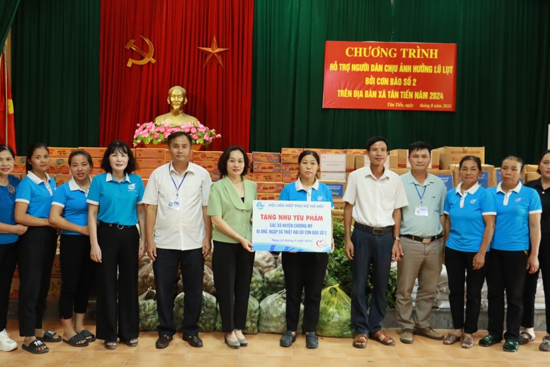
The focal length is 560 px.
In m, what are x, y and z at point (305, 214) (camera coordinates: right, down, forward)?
(0.19, 0.20, 3.60)

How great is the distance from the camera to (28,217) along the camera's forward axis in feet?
11.1

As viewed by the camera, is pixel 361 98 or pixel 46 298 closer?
pixel 46 298

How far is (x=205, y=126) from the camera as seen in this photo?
8.42 metres

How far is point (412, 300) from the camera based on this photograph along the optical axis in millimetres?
3955

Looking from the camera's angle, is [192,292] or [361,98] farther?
[361,98]

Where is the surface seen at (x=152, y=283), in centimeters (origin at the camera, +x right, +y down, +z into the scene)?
(-93, 76, 421)

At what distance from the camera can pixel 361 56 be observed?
29.6 feet

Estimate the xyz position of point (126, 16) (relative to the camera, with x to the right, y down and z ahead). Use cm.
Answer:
(-238, -266, 887)

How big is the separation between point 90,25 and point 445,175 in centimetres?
597

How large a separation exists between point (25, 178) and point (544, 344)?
3.51 meters

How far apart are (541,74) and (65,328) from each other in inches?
330

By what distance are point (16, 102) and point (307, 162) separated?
7.02m

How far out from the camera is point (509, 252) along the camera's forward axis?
145 inches

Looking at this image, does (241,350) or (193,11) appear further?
(193,11)

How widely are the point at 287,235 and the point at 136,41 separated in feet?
21.0

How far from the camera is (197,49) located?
8951mm

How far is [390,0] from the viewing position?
357 inches

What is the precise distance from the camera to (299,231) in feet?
11.7

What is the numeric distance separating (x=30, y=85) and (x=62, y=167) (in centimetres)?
273

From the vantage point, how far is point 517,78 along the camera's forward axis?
9.24m
